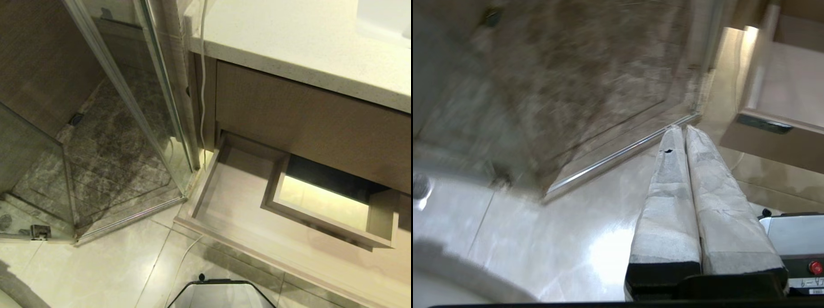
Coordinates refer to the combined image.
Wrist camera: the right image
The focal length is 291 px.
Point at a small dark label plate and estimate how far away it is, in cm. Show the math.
Position in the image: (764, 123)
Edge pixels: (736, 117), (789, 131)
Size in pixels = √((789 - 736)² + (131 - 117)²) = 55 px
Actual size ≈ 10.4 cm
Depth = focal length · actual size / size in pixels = 291 · 10.4 / 55 = 55.0 cm
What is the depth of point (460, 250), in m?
0.908
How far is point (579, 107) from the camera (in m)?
1.004
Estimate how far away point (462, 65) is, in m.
1.064
